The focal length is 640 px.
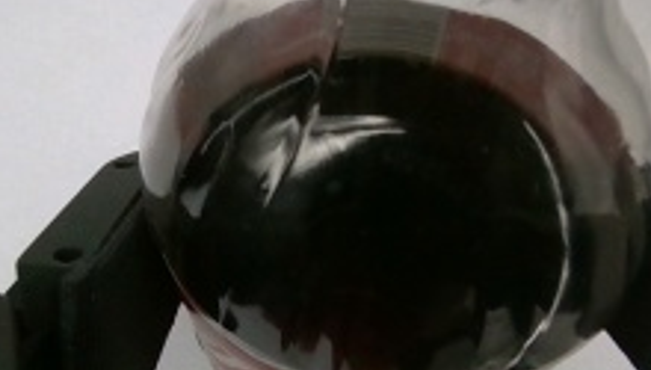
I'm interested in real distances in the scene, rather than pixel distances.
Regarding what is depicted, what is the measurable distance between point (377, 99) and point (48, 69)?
0.189 meters

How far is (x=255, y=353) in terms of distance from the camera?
0.245 feet

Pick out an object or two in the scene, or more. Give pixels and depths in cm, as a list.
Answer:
- bottle (397, 273): 6.7 cm

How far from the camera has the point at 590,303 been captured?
0.074 m

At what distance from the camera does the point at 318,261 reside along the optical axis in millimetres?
68

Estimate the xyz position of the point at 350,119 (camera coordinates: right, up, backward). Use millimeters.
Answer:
(3, 7, -66)

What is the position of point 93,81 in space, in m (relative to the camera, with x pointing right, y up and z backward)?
(-0.079, 0.035, -0.220)

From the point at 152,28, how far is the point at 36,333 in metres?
0.177

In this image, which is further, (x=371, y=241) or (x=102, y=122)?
(x=102, y=122)

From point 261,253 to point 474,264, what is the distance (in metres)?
0.023

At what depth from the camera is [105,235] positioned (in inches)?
3.16

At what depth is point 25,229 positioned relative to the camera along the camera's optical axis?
19.3 cm

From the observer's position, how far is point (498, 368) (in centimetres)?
7.2

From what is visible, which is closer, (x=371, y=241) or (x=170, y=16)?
(x=371, y=241)

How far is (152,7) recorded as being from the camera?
0.238 m

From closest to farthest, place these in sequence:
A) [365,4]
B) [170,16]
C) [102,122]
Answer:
1. [365,4]
2. [102,122]
3. [170,16]

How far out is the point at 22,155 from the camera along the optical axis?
205mm

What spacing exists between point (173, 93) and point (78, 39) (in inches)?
6.74
